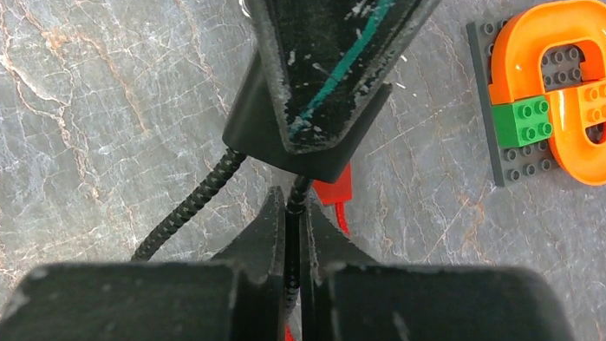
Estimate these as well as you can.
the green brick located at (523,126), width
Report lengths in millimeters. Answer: 37 millimeters
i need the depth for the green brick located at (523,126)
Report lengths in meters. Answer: 0.264 meters
